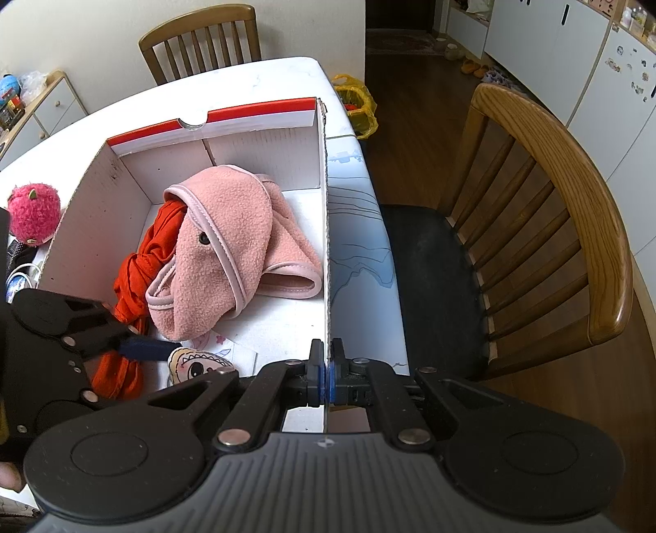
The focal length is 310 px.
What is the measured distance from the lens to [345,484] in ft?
0.156

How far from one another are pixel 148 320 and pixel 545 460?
26.2 cm

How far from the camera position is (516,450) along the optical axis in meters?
0.049

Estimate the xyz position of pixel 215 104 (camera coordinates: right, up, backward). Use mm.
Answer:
(-174, 262, -348)

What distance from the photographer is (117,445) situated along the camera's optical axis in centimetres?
4.6

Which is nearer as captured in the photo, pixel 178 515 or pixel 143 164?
pixel 178 515

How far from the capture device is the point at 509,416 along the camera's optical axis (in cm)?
6.3

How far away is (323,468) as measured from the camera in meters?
0.052

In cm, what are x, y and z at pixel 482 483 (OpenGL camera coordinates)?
(2.7, -3.7, -4.3)

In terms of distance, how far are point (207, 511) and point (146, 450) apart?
2.1 centimetres

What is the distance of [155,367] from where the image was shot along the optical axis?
0.199m

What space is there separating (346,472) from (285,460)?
0.042 feet

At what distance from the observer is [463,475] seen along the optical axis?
0.150ft

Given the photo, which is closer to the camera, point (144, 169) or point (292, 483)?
point (292, 483)

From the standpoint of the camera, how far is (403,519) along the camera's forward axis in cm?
3.8

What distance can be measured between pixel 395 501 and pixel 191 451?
4.2 cm

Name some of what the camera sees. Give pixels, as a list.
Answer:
- wooden chair (554, 213)
- doll (197, 365)
- pink fuzzy plush (33, 213)
- white table (254, 78)

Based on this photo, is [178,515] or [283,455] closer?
[178,515]
